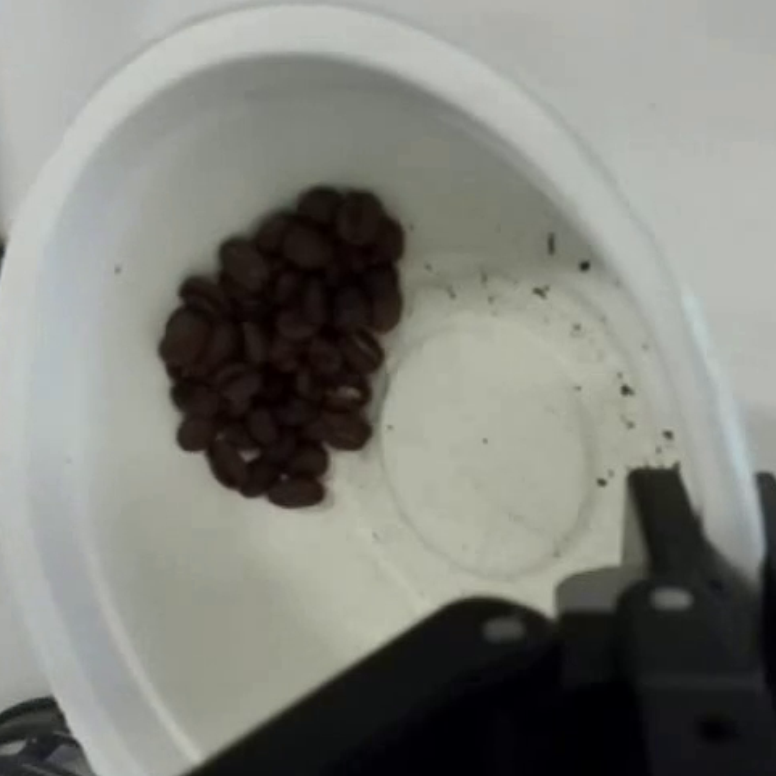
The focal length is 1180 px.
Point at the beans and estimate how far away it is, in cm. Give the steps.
Pixel: (292, 337)
Opposite edges: (239, 493), (316, 185)
Size in pixels = √((316 − 239)² + (493 − 185)²) = 317 px
Actual size ≈ 6.0 cm
Distance = focal length × actual size ÷ size in pixels = 1180 × 6.0 ÷ 317 = 22.3 cm
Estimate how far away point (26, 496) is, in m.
0.209
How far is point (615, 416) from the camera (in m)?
0.189
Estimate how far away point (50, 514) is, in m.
0.211
